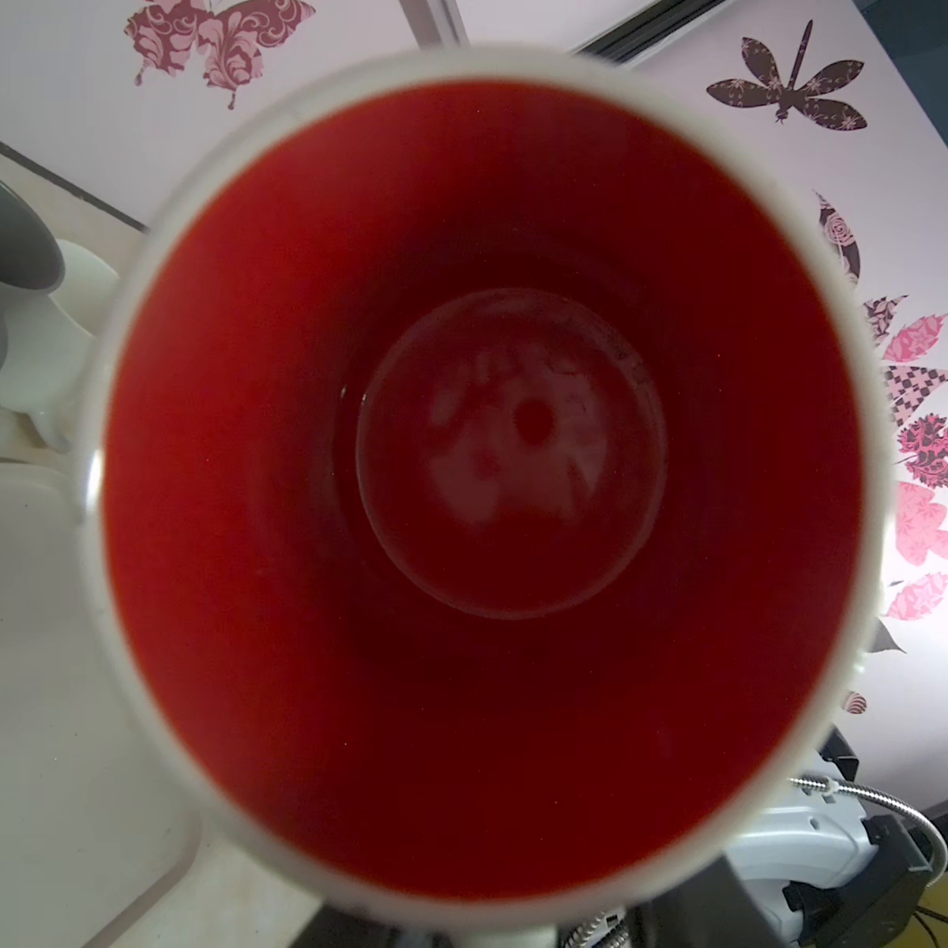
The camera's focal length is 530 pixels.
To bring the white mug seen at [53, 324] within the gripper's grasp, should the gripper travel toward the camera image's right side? no
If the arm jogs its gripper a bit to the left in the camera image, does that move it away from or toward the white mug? toward
